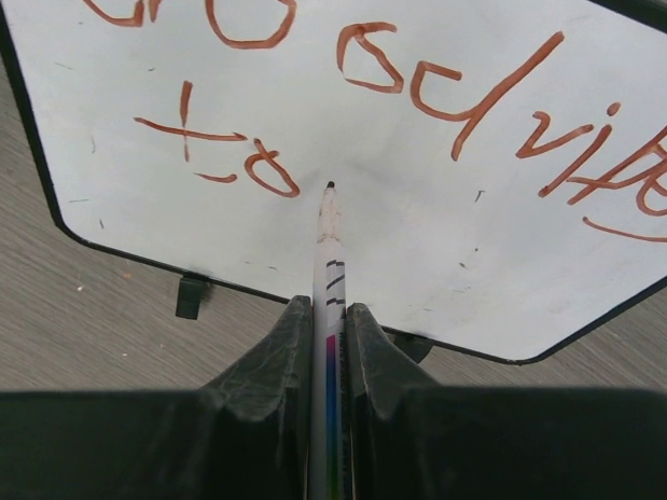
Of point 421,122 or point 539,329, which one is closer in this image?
point 421,122

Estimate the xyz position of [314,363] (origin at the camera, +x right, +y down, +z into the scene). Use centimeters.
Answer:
(-0.5, 2.9, 11.8)

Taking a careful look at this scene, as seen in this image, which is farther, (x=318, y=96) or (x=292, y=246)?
(x=292, y=246)

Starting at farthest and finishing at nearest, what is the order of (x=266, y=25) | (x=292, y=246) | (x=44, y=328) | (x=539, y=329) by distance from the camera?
(x=44, y=328), (x=539, y=329), (x=292, y=246), (x=266, y=25)

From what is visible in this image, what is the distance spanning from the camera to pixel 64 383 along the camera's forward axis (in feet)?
0.969

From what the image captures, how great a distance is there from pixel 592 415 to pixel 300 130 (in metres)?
0.162

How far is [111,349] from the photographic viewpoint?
0.974 feet

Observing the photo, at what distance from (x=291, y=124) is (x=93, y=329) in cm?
20.3

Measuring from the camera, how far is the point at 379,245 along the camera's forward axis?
9.02 inches

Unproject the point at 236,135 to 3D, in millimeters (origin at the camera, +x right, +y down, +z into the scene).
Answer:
(-39, -46, 188)

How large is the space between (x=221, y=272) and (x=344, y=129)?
13.2 centimetres

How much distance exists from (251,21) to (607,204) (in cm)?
15.1

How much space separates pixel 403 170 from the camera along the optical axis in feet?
0.617

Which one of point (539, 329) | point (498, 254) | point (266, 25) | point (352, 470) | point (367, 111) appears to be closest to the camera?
point (352, 470)

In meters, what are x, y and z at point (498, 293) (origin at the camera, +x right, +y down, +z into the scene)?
(0.087, 0.023, 0.245)

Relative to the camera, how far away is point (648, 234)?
19.4 centimetres

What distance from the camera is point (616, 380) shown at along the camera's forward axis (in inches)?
13.43

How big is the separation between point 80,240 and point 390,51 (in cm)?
21.4

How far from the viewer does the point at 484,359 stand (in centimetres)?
30.5

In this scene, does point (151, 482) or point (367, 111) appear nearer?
point (151, 482)

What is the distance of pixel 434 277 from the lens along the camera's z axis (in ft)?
0.795

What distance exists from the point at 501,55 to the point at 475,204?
0.067m

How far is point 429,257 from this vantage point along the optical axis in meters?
0.230
